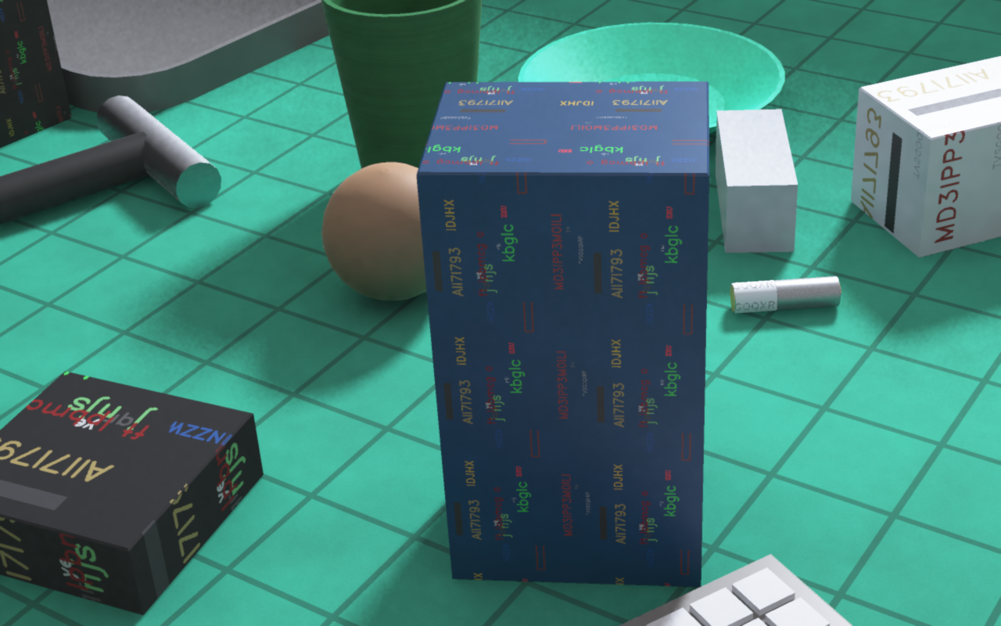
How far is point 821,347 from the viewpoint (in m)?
0.745

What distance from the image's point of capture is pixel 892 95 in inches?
31.93

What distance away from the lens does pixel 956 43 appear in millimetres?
1019

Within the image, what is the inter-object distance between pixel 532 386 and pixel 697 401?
58 mm

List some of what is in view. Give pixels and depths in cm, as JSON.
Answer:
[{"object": "hammer", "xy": [113, 166], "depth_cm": 89.7}, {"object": "box", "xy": [570, 326], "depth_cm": 55.6}]

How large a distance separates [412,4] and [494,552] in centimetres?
37.7

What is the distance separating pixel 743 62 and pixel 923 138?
217 millimetres

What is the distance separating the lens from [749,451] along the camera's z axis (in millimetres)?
683

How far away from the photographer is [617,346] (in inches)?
21.98

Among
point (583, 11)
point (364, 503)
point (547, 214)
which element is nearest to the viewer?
point (547, 214)

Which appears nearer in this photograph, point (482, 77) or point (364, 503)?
point (364, 503)

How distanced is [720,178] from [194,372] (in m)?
0.290

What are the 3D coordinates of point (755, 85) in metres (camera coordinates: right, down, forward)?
(0.149, -0.133, 0.950)

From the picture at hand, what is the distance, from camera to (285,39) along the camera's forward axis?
1051 millimetres

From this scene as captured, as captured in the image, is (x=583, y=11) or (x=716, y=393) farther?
(x=583, y=11)

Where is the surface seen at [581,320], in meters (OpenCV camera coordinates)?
(0.028, 0.003, 0.554)

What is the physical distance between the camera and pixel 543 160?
533 mm

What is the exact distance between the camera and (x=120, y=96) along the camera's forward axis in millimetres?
953
